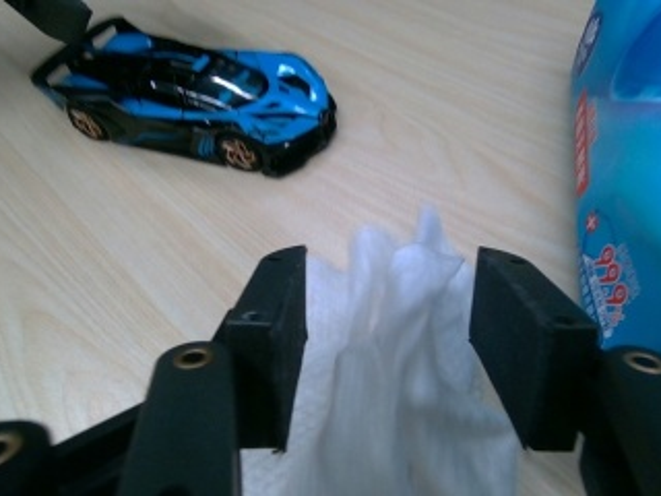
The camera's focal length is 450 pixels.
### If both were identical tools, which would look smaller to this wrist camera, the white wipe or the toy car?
the toy car

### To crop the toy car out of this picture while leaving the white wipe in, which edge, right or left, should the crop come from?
left

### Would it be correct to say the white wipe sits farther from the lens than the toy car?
no

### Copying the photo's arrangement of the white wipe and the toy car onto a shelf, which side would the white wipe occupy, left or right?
right

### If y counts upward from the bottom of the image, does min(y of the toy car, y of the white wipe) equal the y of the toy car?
no

